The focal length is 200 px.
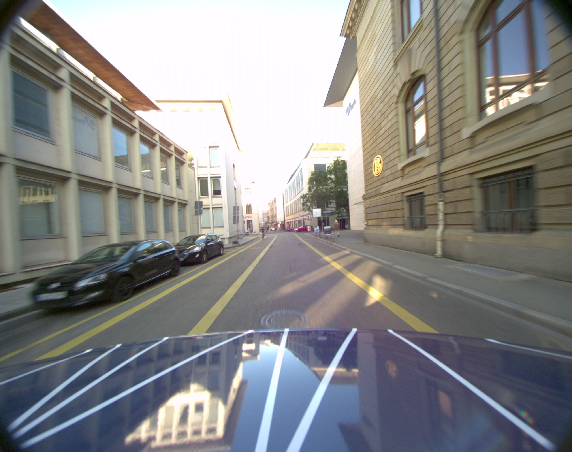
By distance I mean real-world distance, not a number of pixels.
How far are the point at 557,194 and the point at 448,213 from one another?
279 centimetres

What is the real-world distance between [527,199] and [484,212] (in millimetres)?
884

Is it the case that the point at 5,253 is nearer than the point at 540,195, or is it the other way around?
the point at 540,195

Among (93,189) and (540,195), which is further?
(93,189)

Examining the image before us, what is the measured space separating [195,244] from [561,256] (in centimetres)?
1225

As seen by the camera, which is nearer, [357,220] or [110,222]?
[110,222]

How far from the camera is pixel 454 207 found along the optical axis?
664cm

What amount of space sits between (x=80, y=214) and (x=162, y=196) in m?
5.60

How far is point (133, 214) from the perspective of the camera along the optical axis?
1194 cm

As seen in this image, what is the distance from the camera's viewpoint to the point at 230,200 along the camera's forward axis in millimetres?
22716

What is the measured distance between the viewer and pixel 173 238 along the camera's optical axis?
15772 mm

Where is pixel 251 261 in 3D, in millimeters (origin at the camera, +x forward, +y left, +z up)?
(10256, 1849, -1683)

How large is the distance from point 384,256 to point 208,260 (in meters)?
8.65

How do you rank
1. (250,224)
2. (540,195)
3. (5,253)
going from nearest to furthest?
(540,195) → (5,253) → (250,224)

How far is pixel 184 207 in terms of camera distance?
58.7 ft

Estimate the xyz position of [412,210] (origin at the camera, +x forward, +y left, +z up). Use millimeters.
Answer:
(9366, -5830, 840)

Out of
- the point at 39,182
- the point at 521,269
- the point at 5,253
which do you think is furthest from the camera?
the point at 39,182

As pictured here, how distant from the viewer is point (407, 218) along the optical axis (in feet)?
31.2

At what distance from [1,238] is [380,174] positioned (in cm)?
1562

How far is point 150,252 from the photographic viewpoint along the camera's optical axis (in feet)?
20.5

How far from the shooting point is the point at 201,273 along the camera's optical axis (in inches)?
320

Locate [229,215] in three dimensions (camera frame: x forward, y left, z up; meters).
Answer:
(21.63, 6.22, 1.35)

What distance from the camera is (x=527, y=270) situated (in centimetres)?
469
